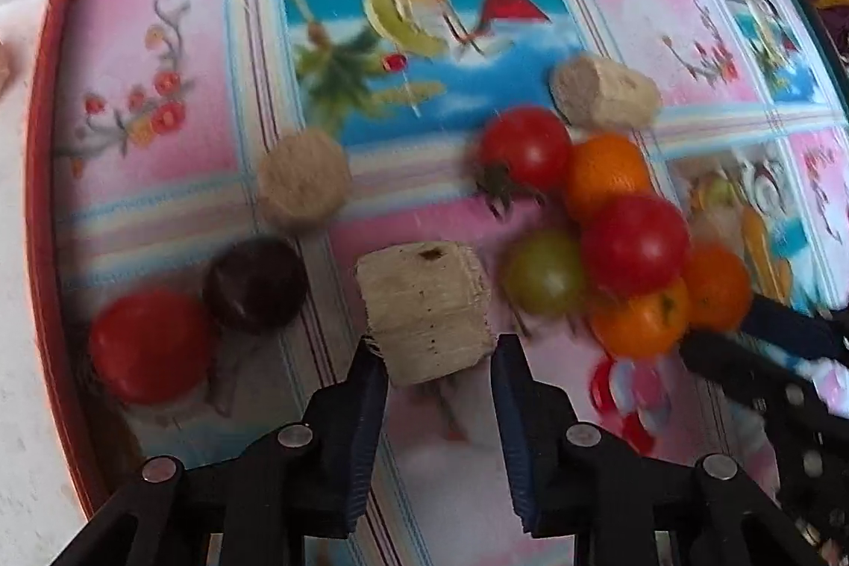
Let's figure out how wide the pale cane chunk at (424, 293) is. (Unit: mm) Roughly 31 millimetres.
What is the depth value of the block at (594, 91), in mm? Roughly 148 millimetres.
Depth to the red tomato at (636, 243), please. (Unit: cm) Roughly 11.2 centimetres.
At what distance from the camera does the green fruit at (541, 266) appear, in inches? Roughly 5.3 inches.
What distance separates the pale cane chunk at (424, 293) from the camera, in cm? Roughly 10.2 centimetres.
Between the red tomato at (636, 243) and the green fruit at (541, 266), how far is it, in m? Roughly 0.032 metres.
